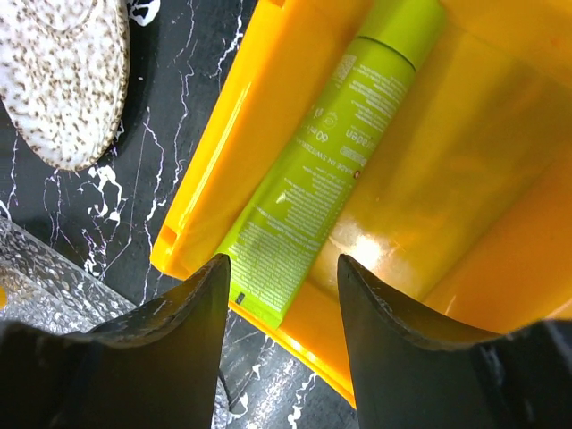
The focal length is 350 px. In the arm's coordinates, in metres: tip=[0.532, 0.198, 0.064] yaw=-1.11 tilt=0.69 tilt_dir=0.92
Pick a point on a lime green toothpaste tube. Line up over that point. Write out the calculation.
Lime green toothpaste tube: at (273, 243)
Spot straight below the gripper: (290, 258)
Error right in the picture ~ -0.008 m
Error up in the picture ~ 0.006 m
Picture right, in the arm's axes = (cos(yaw), sin(yaw)) = (cos(-1.11), sin(-1.11)) = (0.445, -0.896)
Picture up, in the arm's axes = (-sin(yaw), cos(yaw)) = (0.896, 0.445)
Move = error right * picture right + error up * picture up = -0.008 * (0.445, -0.896) + 0.006 * (0.896, 0.445) = (0.002, 0.010) m
Target = tip + move = (0.532, 0.198) + (0.002, 0.010) = (0.534, 0.208) m
Length of the move = sqrt(0.002**2 + 0.010**2) = 0.010 m
Lined up to begin with (within 0.02 m)? 0.010 < 0.02, so yes
